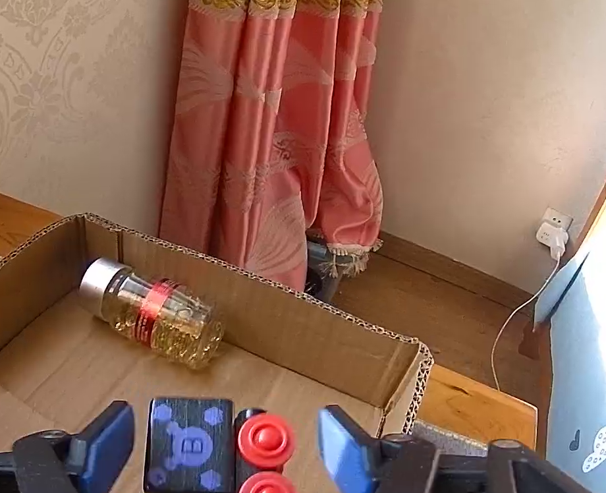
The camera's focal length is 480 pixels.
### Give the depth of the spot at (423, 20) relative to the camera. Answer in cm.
111.9 centimeters, roughly.

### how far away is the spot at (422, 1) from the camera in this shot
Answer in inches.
Estimated at 43.0 inches.

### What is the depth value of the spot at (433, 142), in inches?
About 50.0 inches.

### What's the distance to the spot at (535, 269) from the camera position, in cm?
Its depth is about 136.1 centimeters.

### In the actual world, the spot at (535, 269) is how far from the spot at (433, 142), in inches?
Roughly 19.4 inches in a straight line.

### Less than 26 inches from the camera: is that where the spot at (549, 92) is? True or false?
False

